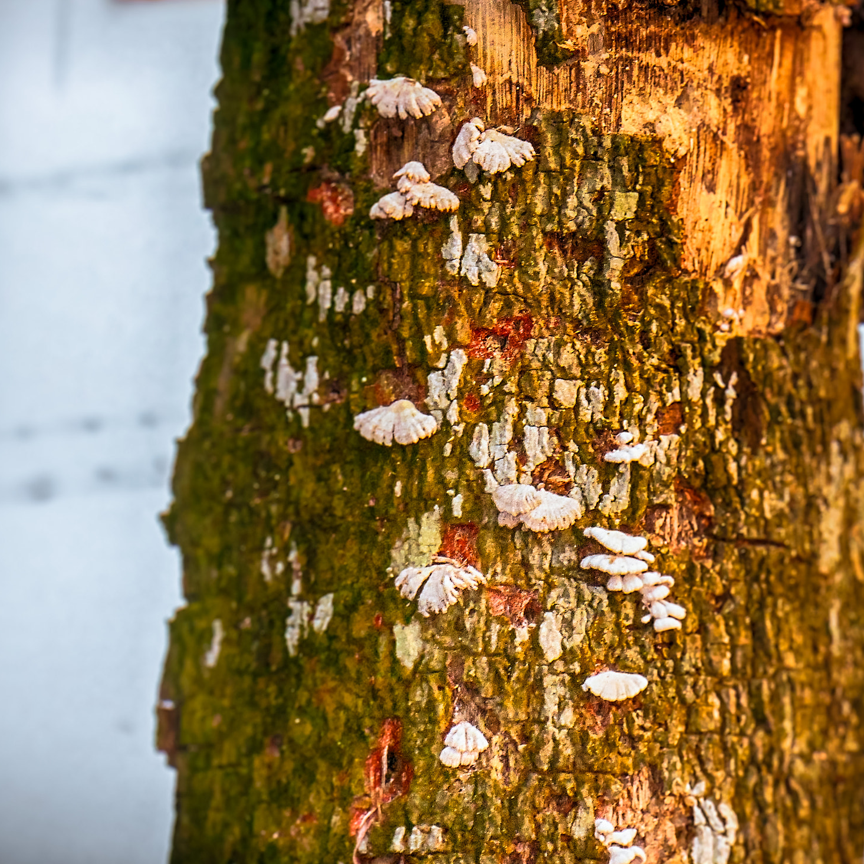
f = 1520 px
Q: What is the depth value of the spot at pixel column 741, row 725? I need it in mm. Reply in plain English.
A: Depth: 443mm.
Q: Can you measure the spot at pixel column 594, row 735 to the small white mushroom cap at pixel column 437, row 584? I need it in mm. Reply in plain English.
A: Roughly 61mm in a straight line.
Q: How far does the small white mushroom cap at pixel column 437, row 584 lie from the point of view of this shot? I need it in mm. Reply in plain English.
A: It's about 421mm away.
Q: Camera-to-spot at pixel column 441, row 680 range? I need it in mm. Reply in plain English.
A: 423mm from the camera.
Q: Is the camera more than 200mm away from the spot at pixel column 506, row 442?
A: Yes.
Q: Straight-line distance, the spot at pixel column 506, row 442 to the spot at pixel column 741, row 725? I need it in mm. Reply in plain English.
A: Roughly 109mm in a straight line.
Q: Depth of the spot at pixel column 594, row 735 from the viewer? I need it in mm. Reply in plain English.
A: The depth is 424mm.
